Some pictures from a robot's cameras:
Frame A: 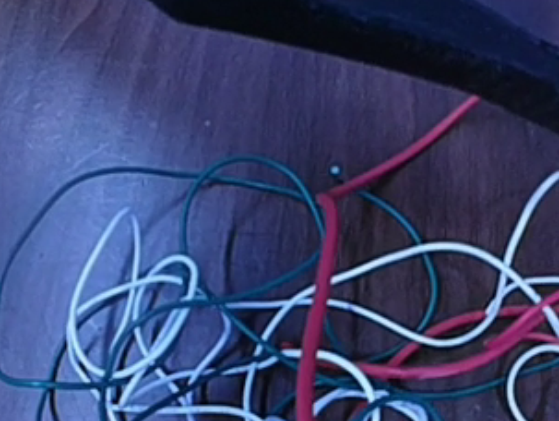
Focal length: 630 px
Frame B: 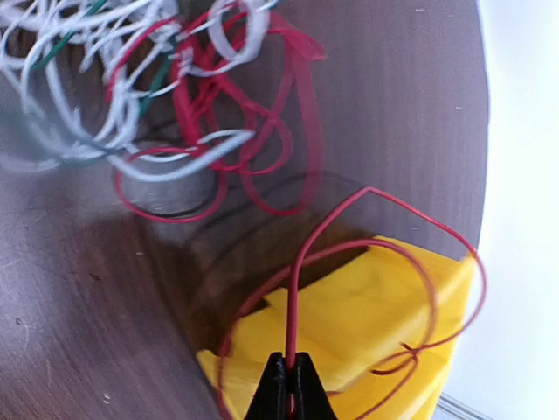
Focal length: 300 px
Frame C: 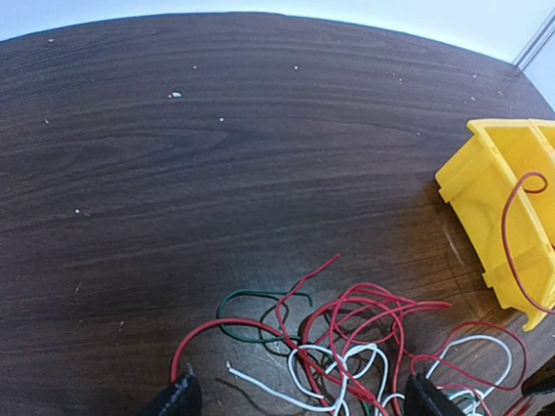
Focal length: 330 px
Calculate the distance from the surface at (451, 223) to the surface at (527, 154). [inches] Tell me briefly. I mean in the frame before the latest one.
It comes to 8.0 in.

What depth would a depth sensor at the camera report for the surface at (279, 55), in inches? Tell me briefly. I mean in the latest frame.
Around 13.9 in.

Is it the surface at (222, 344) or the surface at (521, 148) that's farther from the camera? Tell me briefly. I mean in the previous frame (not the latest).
The more distant is the surface at (521, 148).

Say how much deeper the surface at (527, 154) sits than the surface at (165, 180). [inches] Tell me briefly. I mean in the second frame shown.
About 8.7 in.

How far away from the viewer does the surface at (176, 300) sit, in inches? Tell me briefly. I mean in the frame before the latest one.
I'd estimate 5.4 in.

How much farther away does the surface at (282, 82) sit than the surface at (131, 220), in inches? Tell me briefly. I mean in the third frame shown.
Roughly 4.3 in.

